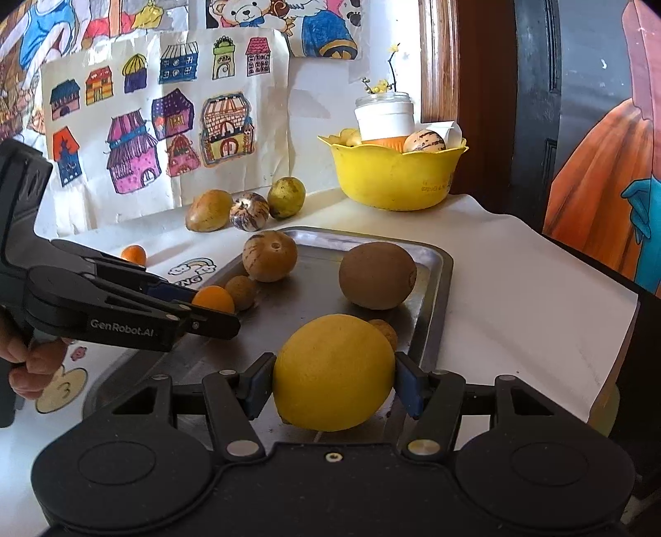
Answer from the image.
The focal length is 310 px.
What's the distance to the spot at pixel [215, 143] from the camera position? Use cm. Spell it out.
Thirty-eight centimetres.
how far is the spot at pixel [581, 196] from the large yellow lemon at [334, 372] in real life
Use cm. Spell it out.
Sixty-three centimetres.
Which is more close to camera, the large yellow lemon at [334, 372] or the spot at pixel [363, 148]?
The large yellow lemon at [334, 372].
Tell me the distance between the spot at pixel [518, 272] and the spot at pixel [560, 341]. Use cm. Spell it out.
Ten centimetres.
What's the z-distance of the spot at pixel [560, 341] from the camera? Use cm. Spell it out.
Twenty centimetres.
